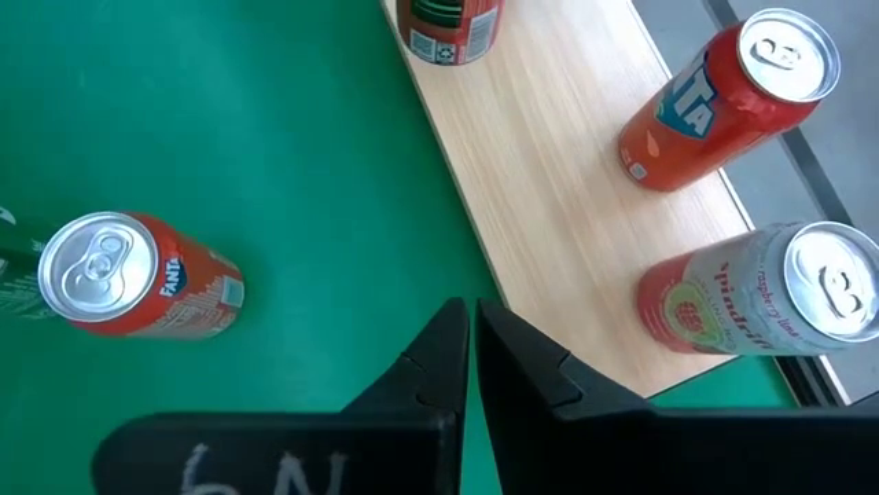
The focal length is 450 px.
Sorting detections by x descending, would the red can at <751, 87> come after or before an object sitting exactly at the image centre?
before

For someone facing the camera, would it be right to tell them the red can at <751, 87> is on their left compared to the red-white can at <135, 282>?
yes

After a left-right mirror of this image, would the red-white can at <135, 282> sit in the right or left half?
right

